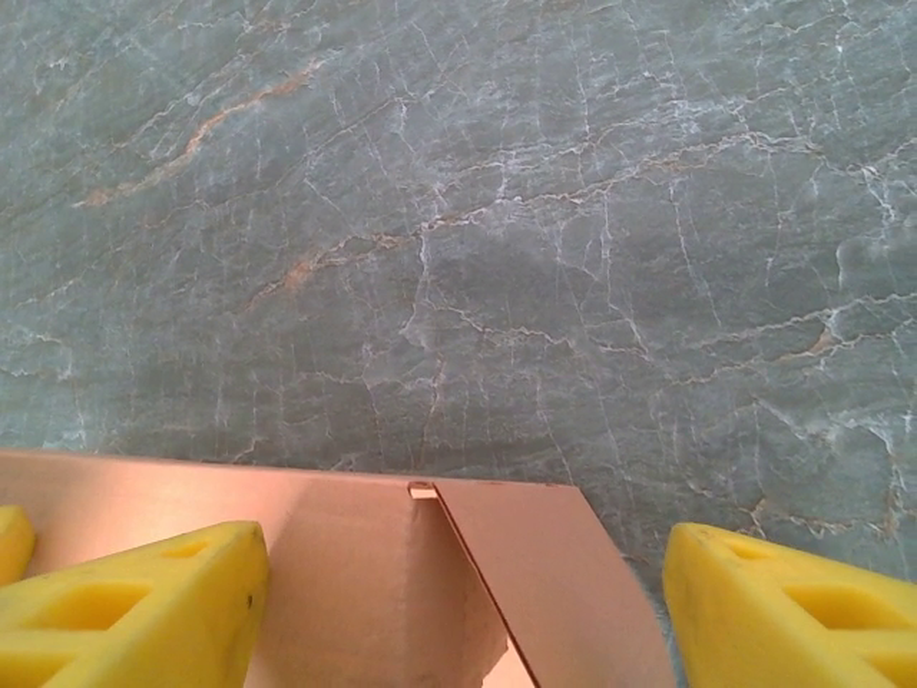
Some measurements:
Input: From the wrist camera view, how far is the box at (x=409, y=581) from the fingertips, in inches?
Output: 0.5 inches from the fingertips.
